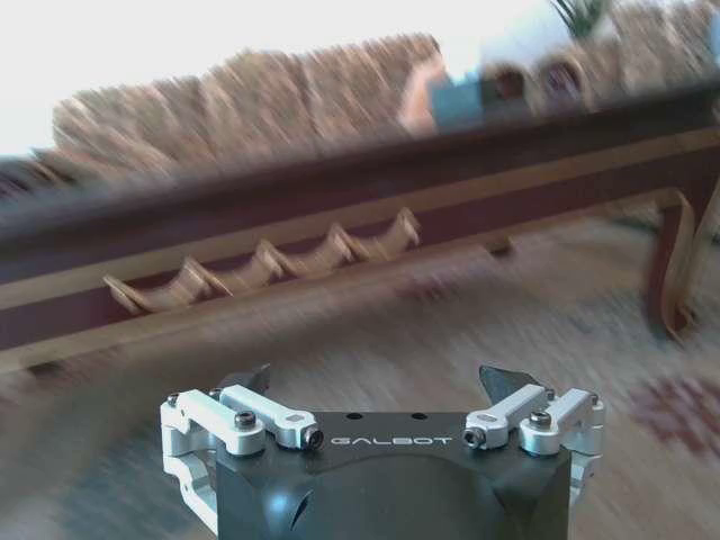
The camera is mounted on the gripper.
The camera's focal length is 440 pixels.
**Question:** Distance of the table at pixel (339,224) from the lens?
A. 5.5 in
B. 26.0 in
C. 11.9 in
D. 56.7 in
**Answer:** B

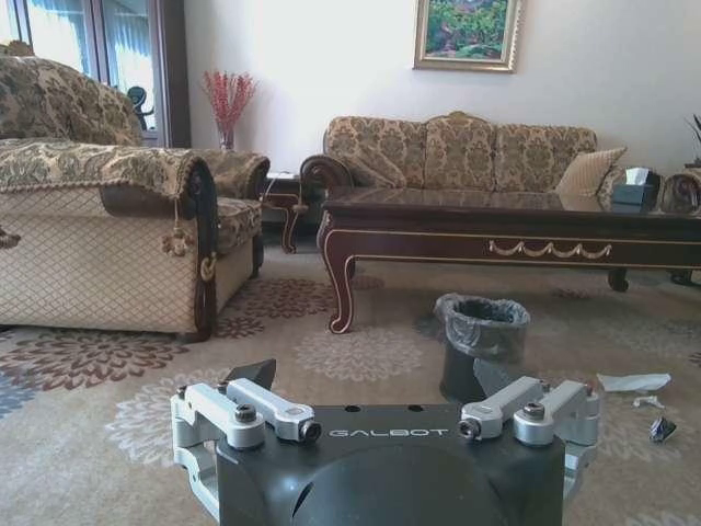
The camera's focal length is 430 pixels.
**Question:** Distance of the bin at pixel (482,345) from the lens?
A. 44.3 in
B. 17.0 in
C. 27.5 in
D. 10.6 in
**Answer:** A

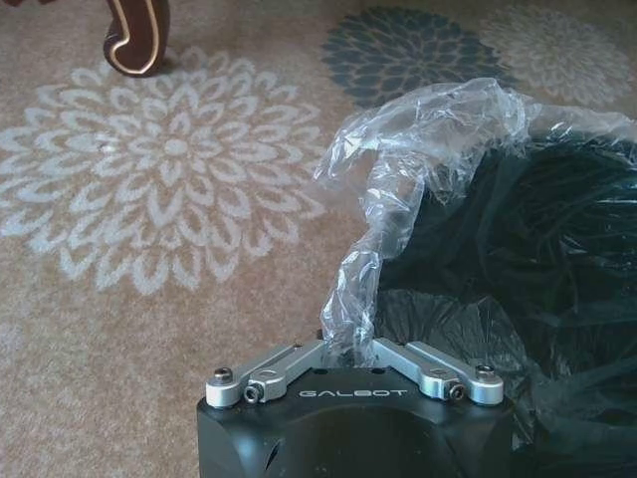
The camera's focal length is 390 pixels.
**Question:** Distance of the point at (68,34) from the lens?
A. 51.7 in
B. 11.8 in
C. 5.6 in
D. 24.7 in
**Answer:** D

